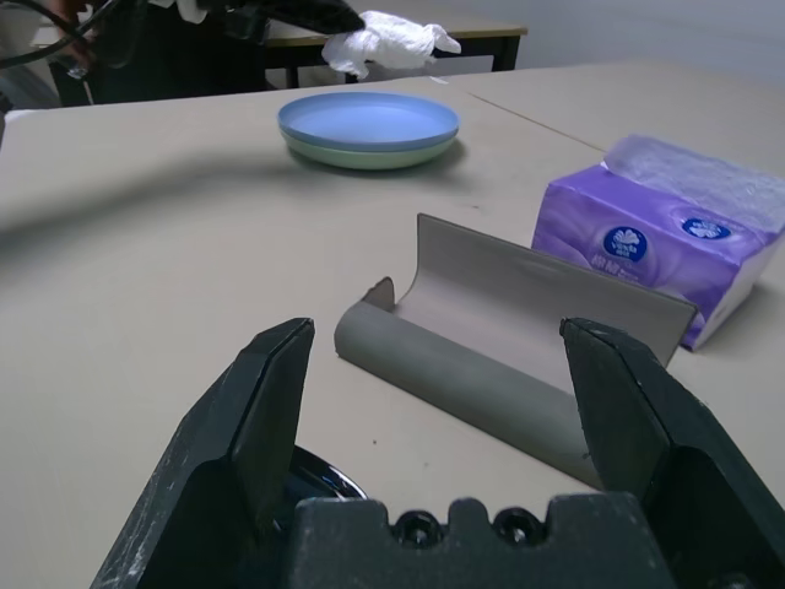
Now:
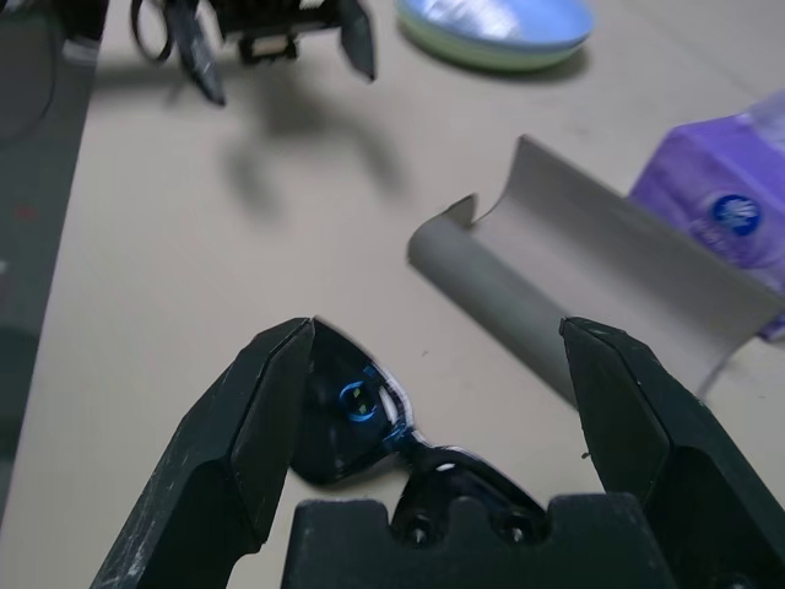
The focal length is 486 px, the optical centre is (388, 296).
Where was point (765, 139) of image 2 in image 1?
[628, 177]
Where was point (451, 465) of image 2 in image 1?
hidden
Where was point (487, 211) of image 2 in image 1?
[406, 291]
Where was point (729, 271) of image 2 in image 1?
[636, 291]
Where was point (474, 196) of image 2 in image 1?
[389, 279]
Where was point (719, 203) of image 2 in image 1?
[608, 237]
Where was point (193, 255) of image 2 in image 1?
[105, 398]
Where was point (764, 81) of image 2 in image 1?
[610, 143]
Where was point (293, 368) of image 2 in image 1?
on the gripper
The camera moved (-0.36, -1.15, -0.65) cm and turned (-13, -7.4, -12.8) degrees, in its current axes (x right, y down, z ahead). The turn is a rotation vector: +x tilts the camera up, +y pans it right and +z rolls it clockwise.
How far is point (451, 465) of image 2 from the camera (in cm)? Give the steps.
Match in image 1: hidden, so can't triangulate
Depth ≈ 17.6 cm
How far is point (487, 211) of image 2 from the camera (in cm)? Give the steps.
Match in image 1: (406, 291)
Lens distortion: small
Corrected for the turn = (406, 291) rotated by (13, 7.4, 12.8) degrees = (484, 190)
Parallax in y = 190 − 211 = -21 px
Pixels from centre = 190 − 296 = -106 px
Depth = (focal length × move down − pixels from centre × move ahead) / parallax = (486 × (-1.15) − (-106) × (-0.65)) / (-21) = (-558.9 − 68.9) / (-21) = -627.8 / (-21) = 29.9 cm
